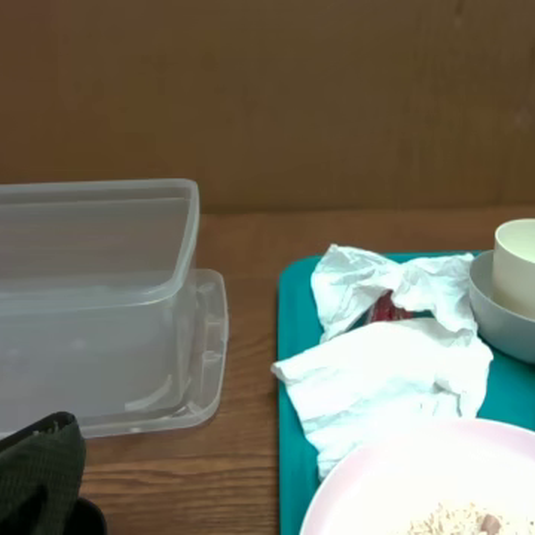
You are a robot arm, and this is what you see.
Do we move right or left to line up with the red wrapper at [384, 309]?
From what I can see, right.
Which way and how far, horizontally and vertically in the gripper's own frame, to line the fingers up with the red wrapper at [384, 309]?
It's 5.5cm right and 13.0cm down.
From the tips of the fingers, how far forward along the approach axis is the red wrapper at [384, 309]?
26.8cm or so.
